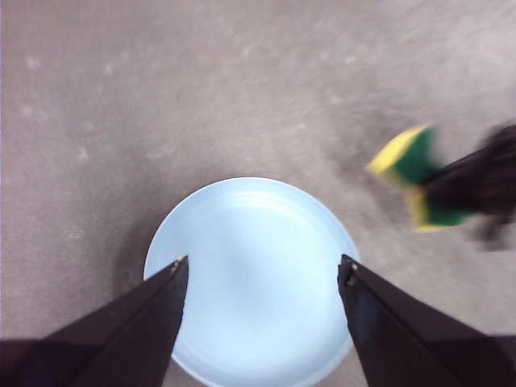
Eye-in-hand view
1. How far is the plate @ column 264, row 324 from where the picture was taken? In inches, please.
13.1
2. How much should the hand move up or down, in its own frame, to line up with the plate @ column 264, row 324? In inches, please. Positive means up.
-6.1
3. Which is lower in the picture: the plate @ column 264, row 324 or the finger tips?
the plate @ column 264, row 324
